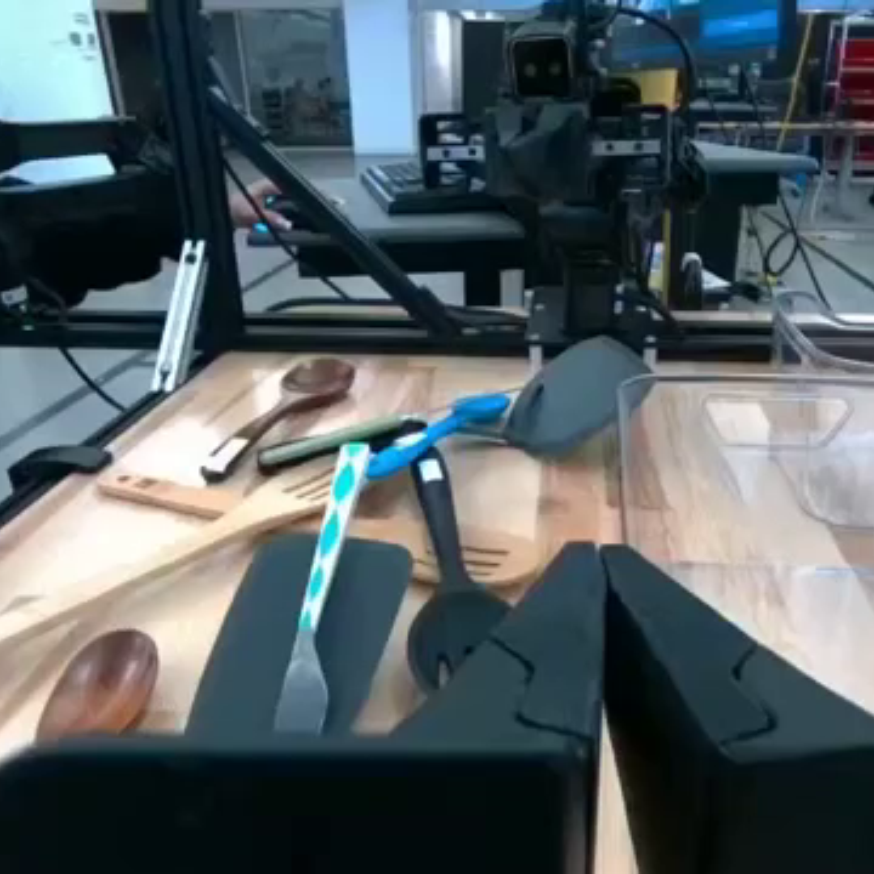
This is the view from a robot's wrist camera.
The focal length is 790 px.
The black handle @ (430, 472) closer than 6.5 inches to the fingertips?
Nope
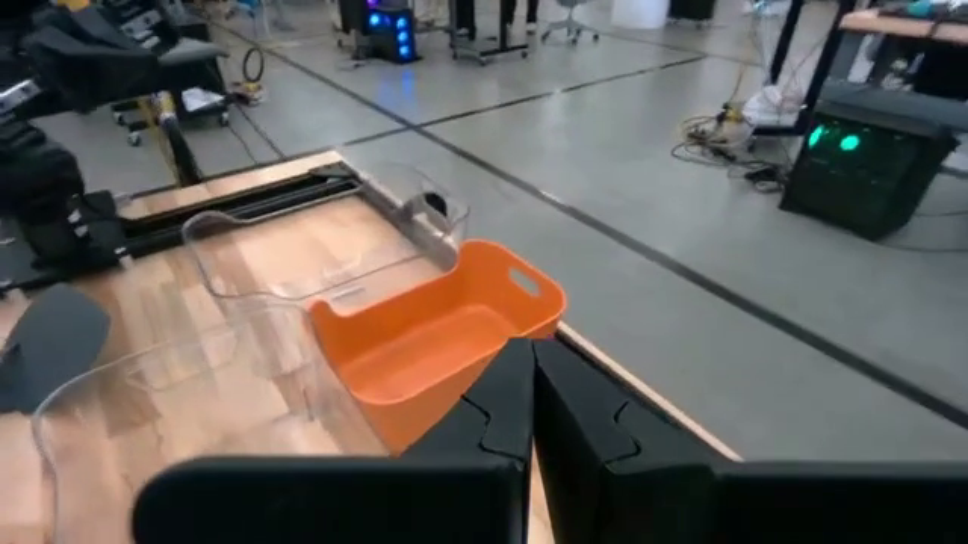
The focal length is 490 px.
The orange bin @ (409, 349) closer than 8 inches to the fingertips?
Nope
